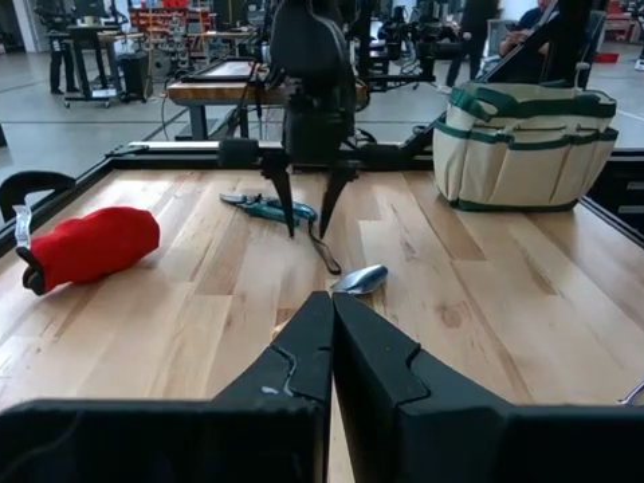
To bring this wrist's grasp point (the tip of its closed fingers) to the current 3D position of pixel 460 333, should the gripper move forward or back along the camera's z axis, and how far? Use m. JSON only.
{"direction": "forward", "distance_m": 0.263}

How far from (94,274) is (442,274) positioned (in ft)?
1.157

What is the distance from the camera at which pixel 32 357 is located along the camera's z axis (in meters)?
0.326

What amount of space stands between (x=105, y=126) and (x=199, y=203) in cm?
350.9

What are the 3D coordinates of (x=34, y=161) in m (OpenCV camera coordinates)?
(-1.975, -0.549, 2.844)

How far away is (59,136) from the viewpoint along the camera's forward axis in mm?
3374

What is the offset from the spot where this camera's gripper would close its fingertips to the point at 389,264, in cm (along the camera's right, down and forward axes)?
(6.9, 0.5, 36.2)

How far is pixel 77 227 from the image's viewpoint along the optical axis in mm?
402

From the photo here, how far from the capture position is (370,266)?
1.549 feet

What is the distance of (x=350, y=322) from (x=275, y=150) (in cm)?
38.1

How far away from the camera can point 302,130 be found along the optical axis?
39.6cm

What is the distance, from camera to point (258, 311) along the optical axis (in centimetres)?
39.1

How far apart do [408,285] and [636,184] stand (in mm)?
576

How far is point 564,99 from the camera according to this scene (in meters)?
0.531

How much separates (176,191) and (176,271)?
0.813 feet

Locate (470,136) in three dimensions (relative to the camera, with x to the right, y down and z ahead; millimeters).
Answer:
(183, -131, 551)

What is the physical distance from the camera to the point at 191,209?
0.597m

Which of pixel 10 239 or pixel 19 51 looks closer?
pixel 10 239

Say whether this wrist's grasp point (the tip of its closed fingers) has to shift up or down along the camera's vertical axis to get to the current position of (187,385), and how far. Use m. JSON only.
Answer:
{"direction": "down", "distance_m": 0.085}

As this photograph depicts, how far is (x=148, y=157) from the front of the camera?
75.6 cm

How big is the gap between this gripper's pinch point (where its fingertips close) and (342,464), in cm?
18.8

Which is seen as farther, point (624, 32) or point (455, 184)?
point (624, 32)

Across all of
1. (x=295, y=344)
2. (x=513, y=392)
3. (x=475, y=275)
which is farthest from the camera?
(x=475, y=275)

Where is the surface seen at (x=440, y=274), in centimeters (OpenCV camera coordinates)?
(12.2, 3.4, 45.7)

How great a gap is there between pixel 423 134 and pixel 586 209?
0.267 meters

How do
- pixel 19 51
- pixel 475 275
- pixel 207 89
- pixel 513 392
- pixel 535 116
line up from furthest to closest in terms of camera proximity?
pixel 19 51, pixel 207 89, pixel 535 116, pixel 475 275, pixel 513 392

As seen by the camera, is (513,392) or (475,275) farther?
(475,275)
